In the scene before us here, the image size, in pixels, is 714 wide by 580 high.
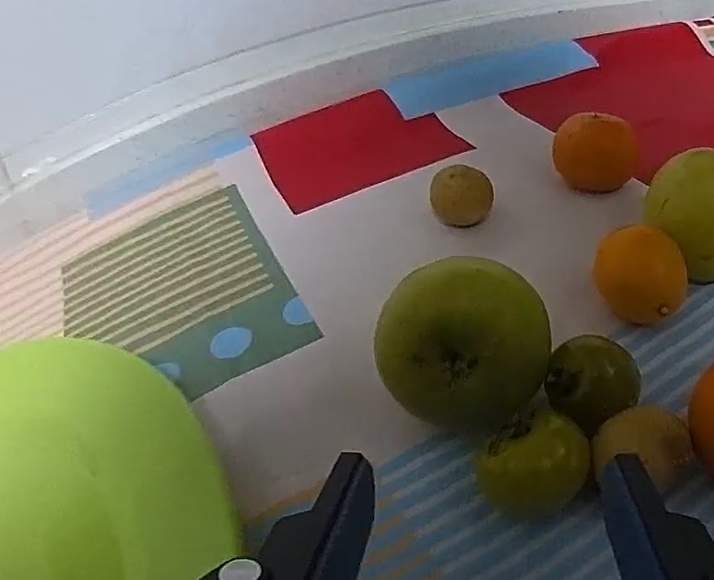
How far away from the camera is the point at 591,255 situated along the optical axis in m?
0.216

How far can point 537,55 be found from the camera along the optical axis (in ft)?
1.197

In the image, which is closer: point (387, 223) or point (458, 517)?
point (458, 517)

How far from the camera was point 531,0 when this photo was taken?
1.216 ft

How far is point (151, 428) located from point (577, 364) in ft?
0.428

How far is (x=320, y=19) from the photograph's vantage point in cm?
33.0

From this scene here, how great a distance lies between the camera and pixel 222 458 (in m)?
0.175

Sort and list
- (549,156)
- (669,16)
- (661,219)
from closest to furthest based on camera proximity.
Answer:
(661,219)
(549,156)
(669,16)

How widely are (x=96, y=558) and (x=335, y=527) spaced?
10.3 cm

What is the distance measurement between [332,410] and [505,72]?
0.904 feet

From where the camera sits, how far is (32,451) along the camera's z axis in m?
0.184

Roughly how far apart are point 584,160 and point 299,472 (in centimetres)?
18.2

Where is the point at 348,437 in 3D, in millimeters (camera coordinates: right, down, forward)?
(-3, 46, 172)

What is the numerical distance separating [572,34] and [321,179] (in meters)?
0.243

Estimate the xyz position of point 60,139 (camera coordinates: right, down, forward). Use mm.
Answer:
(-183, -90, 300)

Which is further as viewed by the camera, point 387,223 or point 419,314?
point 387,223

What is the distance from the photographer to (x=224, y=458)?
6.88 inches

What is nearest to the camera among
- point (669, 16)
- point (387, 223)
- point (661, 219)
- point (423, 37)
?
point (661, 219)

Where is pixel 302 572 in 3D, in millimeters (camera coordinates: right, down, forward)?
(-10, 43, 80)

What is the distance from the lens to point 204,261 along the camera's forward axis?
0.261 meters

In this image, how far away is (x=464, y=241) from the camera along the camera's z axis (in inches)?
9.35
